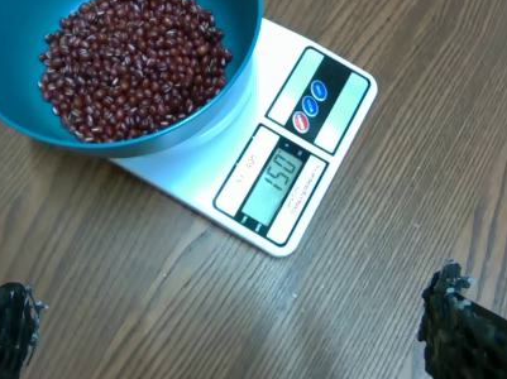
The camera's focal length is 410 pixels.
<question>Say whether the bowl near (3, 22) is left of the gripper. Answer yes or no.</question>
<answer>Yes</answer>
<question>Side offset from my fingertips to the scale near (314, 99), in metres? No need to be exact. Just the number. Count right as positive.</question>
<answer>0.06</answer>
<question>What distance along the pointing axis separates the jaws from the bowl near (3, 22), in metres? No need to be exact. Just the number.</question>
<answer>0.19</answer>
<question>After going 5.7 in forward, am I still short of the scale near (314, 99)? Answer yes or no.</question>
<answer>Yes</answer>
